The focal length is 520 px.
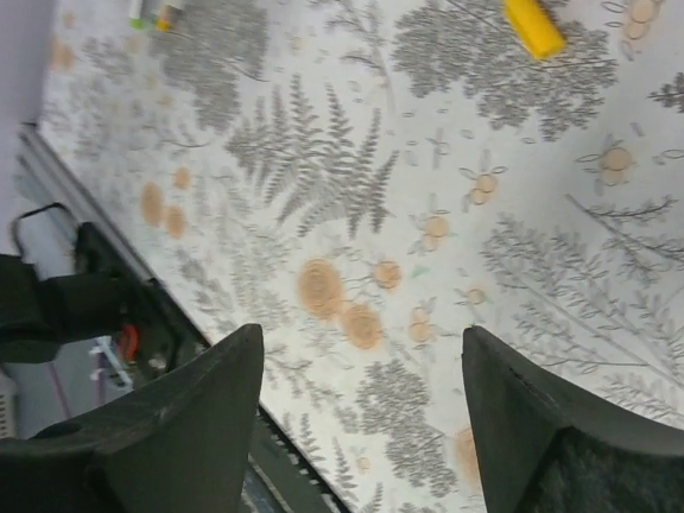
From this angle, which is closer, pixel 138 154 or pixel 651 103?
pixel 651 103

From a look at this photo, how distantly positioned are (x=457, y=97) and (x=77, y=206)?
461 mm

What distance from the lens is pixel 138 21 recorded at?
1.487 feet

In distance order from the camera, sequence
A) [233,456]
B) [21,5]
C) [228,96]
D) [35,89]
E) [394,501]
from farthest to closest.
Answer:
[35,89] > [21,5] > [228,96] > [394,501] > [233,456]

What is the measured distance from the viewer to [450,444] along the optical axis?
28.4cm

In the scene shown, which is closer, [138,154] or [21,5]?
[138,154]

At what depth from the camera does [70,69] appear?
1.831 feet

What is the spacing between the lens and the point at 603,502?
58 mm

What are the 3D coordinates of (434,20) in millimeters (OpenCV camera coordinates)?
(48, -123, 271)

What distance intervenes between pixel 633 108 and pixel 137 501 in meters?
0.228

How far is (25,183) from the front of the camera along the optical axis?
67.0 centimetres

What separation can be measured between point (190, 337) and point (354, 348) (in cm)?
18.4

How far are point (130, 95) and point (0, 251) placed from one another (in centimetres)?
40.4

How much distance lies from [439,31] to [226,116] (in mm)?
184

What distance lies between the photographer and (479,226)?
0.263m

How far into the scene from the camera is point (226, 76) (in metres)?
0.387

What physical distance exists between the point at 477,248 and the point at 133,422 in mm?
214

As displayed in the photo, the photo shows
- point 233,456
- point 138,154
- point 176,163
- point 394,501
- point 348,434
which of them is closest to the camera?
point 233,456

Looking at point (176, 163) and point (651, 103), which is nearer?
point (651, 103)

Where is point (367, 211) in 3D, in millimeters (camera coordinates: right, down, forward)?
(16, -26, 310)

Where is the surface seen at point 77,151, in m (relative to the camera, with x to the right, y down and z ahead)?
(-0.281, -0.112, 0.562)

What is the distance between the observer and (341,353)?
33.4cm

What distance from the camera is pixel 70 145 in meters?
0.573
